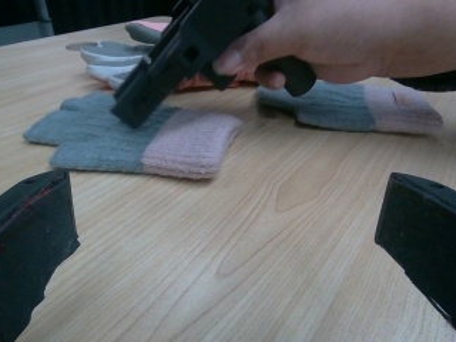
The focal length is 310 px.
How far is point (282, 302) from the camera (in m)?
0.139
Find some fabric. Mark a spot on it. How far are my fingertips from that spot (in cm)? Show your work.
Where the fingertips would meet: pixel (223, 191), depth ≈ 11.4 cm
Fabric: pixel (177, 146), depth ≈ 21.5 cm
Ahead = object depth − fingertip depth = 21.5 − 11.4 = 10.1 cm
Right of the fingertips ≈ -2.3 cm
Down from the fingertips ≈ -2.5 cm
Distance = √(ahead² + right² + down²) = √(10.1² + (-2.3)² + (-2.5)²) = 10.7 cm
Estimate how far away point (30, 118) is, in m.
0.273
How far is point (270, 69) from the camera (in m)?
0.236
